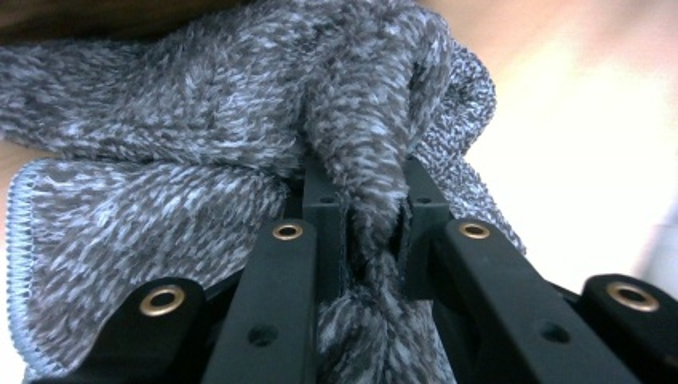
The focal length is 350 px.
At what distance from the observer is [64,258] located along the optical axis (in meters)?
0.097

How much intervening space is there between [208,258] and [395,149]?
6.2 cm

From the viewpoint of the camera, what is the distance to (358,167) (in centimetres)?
9.2

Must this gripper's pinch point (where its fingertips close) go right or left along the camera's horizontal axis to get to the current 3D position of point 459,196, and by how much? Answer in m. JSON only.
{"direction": "right", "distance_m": 0.035}

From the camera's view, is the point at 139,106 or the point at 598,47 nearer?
the point at 139,106

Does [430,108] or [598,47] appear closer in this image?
[430,108]

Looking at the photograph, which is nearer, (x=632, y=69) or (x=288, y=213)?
(x=288, y=213)

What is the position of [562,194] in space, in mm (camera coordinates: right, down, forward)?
(90, 1, 139)

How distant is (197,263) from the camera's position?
10.1 cm

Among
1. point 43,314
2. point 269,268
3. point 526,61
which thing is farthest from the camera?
point 526,61

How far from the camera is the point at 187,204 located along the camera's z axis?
0.338ft

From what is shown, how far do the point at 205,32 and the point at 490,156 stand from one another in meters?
0.127

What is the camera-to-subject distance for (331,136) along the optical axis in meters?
0.098

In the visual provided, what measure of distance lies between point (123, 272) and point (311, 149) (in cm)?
6.4

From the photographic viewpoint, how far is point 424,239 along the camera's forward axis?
0.083 meters

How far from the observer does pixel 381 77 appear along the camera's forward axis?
0.101 m

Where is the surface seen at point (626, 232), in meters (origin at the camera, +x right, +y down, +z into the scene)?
(0.113, 0.016, 0.136)

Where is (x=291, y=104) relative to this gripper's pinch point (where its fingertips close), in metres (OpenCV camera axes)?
(-0.021, -0.025, 0.012)

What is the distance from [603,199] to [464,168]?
0.066 m

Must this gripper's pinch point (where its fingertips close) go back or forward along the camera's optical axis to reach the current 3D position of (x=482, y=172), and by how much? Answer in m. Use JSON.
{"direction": "forward", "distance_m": 0.026}

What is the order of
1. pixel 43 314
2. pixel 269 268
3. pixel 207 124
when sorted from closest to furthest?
pixel 269 268, pixel 43 314, pixel 207 124

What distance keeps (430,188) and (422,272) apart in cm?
2.2

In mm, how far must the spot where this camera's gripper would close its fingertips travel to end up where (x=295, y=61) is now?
54

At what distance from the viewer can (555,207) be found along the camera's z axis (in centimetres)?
13.6

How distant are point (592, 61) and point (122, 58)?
221 millimetres

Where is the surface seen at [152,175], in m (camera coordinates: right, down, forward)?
(-0.059, -0.005, 0.109)

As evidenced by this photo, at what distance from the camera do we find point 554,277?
0.383 feet
